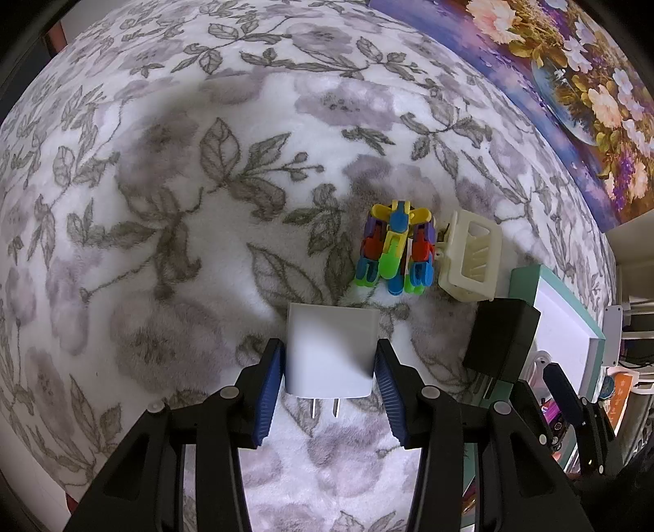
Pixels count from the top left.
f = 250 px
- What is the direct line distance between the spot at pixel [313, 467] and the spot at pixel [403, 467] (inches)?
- Around 2.5 in.
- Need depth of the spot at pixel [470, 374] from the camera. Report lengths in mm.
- Around 149 mm.
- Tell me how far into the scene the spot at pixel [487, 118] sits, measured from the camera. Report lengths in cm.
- Around 18.4 cm.
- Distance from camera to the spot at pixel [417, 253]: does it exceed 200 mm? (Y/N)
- N.
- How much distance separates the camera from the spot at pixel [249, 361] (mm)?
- Around 119 mm.
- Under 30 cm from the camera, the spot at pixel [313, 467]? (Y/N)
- Y.
